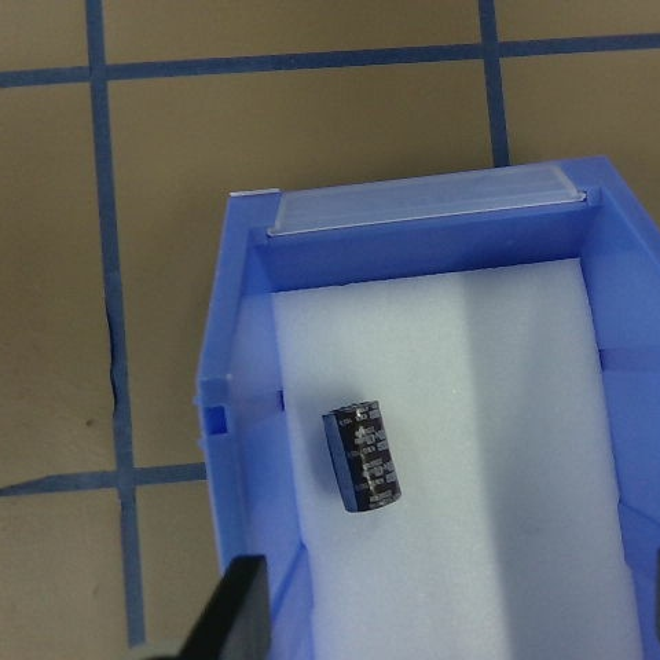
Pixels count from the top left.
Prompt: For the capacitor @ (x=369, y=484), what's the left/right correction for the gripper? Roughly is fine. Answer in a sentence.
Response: Centering the tool tip on the capacitor @ (x=369, y=484) calls for a sideways translation of 3 cm left.

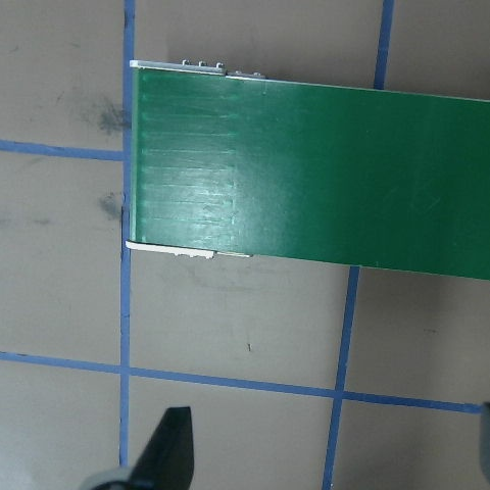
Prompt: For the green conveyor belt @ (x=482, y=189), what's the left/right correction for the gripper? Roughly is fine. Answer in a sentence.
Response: Centering the tool tip on the green conveyor belt @ (x=482, y=189) calls for a sideways translation of 14 cm right.

